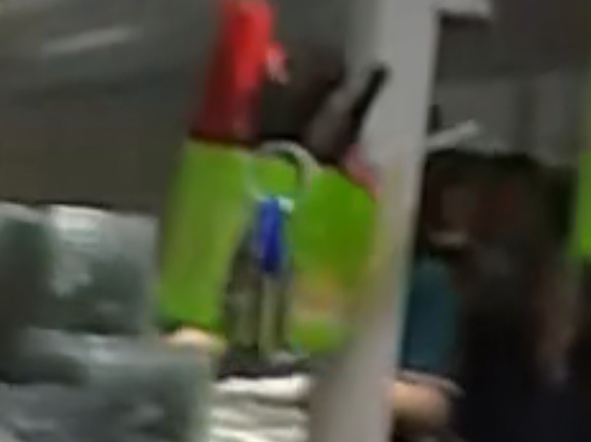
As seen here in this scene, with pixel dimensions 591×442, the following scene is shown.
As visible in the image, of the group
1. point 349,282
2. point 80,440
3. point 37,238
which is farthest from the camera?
point 37,238

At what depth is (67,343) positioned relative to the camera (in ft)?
8.193

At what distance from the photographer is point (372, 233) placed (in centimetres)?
75.8

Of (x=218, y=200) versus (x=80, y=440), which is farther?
(x=80, y=440)

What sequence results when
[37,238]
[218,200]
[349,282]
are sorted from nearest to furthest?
1. [218,200]
2. [349,282]
3. [37,238]

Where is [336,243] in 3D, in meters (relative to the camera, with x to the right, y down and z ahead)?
(0.019, 0.011, 0.749)

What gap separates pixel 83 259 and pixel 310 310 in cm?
186.9

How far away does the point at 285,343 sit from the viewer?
0.702 meters

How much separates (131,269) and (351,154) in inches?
70.40

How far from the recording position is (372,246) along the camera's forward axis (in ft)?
2.500

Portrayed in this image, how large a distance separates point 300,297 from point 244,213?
68mm

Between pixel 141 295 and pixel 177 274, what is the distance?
176.0 cm

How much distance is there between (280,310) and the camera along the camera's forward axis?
2.283ft

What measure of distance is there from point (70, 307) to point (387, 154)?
1909 mm

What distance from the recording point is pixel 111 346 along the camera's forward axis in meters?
2.414

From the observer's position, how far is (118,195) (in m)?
2.726

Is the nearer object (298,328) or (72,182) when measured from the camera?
(298,328)

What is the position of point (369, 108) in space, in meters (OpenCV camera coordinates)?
(0.034, -0.051, 0.723)

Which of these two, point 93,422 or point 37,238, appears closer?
point 93,422

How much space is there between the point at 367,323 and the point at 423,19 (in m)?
0.167

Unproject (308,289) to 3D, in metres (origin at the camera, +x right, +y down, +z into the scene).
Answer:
(0.006, 0.032, 0.736)

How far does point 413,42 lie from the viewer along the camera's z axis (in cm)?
81.2

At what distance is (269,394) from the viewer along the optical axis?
2.705m
